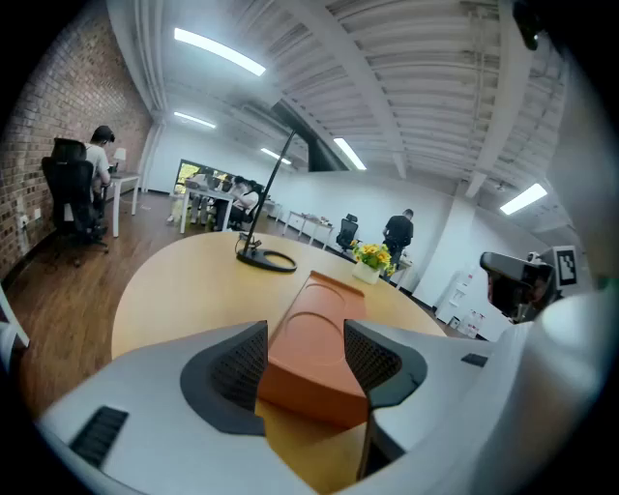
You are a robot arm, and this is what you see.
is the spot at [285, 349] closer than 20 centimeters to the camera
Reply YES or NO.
YES
